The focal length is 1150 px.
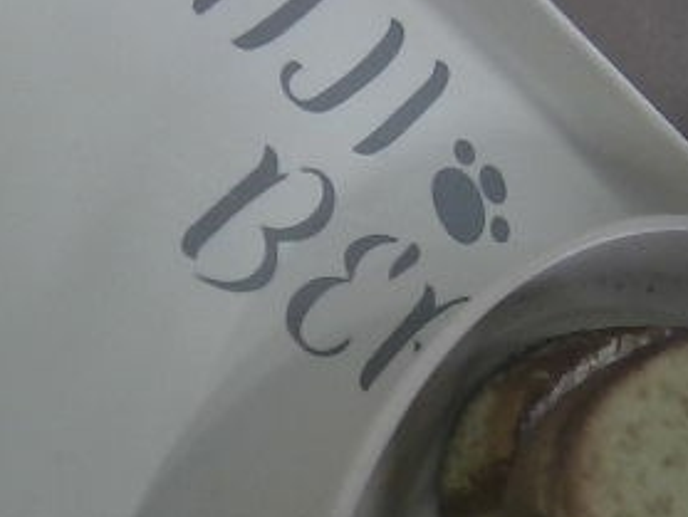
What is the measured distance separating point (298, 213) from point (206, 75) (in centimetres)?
2.8

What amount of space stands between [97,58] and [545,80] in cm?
9.7

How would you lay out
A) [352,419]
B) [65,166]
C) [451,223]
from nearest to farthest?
[65,166], [352,419], [451,223]

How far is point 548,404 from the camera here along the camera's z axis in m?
0.189

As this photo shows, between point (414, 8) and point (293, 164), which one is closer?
point (293, 164)

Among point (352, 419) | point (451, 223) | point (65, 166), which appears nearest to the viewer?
point (65, 166)

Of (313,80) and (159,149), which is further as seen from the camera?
(313,80)

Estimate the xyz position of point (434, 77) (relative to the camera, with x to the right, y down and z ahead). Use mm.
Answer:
(17, -34, 224)

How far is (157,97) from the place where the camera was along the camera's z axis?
0.187 metres

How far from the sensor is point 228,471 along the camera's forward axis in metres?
0.181

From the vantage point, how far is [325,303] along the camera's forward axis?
7.83 inches

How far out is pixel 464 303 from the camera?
0.716 feet

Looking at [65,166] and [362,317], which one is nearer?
[65,166]

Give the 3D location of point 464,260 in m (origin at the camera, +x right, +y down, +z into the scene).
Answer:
(0.022, 0.001, 0.220)

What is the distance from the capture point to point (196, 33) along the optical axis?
0.636 feet

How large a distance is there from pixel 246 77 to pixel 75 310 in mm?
53

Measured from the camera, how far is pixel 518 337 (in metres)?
0.216

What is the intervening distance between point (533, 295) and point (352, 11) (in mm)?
62

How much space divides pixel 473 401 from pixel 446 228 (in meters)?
0.035

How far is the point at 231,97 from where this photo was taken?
7.70 inches

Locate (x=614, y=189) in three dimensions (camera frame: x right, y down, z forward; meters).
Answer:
(0.056, -0.014, 0.250)

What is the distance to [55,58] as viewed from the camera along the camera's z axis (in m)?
0.177

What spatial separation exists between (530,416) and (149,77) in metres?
0.083
